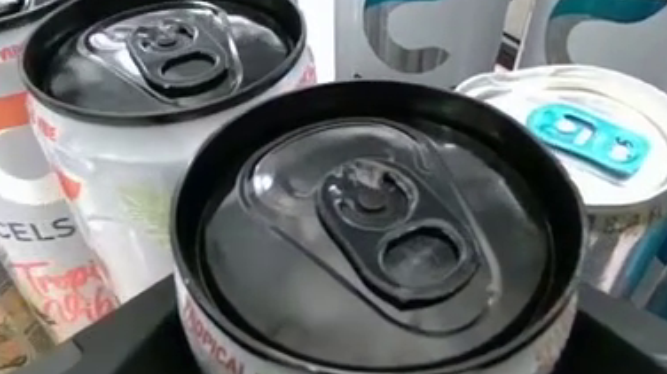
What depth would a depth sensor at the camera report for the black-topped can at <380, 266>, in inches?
2.9 in.
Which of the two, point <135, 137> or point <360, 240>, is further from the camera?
Point <135, 137>.
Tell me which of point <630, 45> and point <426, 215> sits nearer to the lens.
Point <426, 215>.
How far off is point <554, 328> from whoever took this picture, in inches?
2.8 in.
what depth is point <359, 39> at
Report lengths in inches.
7.0 in.
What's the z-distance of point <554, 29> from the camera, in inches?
6.5 in.
